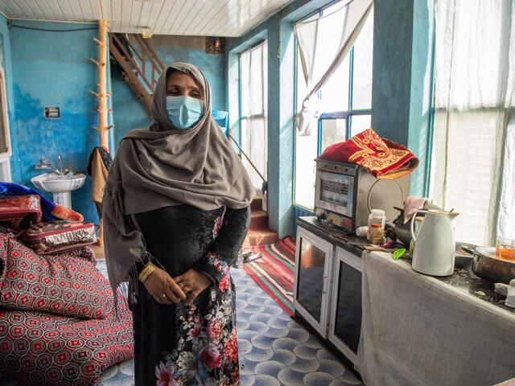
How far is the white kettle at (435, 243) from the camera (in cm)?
154.0
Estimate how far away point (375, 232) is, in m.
2.04
